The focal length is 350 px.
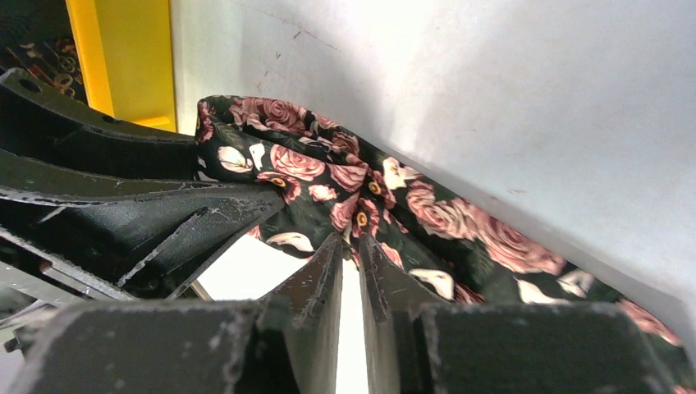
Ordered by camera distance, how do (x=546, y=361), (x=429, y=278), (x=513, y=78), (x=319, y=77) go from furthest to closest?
(x=319, y=77), (x=429, y=278), (x=513, y=78), (x=546, y=361)

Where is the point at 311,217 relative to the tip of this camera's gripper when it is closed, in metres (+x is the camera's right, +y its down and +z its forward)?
(-0.018, -0.008, 0.022)

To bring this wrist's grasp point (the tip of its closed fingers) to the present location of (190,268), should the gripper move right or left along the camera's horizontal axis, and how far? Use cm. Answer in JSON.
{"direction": "left", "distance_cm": 7.6}

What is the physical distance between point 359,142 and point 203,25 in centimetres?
14.6

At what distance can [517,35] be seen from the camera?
0.114 meters

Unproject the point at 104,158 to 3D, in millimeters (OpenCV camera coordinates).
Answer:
(-119, -19, 168)

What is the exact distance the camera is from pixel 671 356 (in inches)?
4.30

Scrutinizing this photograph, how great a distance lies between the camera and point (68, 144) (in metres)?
0.161

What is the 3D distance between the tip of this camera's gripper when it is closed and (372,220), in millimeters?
25

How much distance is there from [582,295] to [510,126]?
0.206ft

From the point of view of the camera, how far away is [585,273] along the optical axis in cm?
11.9

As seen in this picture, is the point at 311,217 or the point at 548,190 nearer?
the point at 548,190

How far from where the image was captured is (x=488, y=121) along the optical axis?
0.422ft

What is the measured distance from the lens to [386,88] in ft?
0.501

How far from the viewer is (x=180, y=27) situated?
248mm

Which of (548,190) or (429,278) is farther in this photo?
(429,278)

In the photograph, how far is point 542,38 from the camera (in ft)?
0.358

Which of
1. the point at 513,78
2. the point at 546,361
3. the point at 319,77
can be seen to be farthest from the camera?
the point at 319,77

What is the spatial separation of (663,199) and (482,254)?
60 mm

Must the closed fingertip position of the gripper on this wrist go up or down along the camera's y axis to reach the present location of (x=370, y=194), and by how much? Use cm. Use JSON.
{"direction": "up", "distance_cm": 1.9}

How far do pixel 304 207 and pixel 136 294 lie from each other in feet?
0.274

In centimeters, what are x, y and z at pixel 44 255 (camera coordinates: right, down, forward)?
(-11.3, 2.2, 12.9)

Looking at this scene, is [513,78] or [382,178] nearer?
[513,78]

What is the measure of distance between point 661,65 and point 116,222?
19.3cm

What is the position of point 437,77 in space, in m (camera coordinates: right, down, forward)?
(0.033, -0.046, 0.136)

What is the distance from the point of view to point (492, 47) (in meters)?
0.120

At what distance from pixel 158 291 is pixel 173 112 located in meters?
0.180
